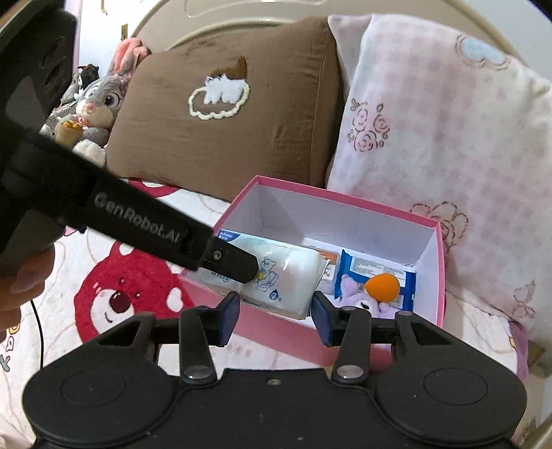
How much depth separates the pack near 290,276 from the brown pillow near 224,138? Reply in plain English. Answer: It's 11.4 inches farther away.
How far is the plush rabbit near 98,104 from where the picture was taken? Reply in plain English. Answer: The depth is 21.7 inches.
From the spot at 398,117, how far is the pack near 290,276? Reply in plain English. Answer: My estimate is 10.9 inches.
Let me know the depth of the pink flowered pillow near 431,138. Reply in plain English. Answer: The pink flowered pillow near 431,138 sits about 10.4 inches away.
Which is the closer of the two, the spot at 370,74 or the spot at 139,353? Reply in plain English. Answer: It looks like the spot at 139,353 is nearer.
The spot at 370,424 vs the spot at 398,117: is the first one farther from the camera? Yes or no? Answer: no
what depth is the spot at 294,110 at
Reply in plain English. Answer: It's roughly 13.7 inches from the lens.
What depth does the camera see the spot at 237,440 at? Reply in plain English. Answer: Depth: 1.5 inches.
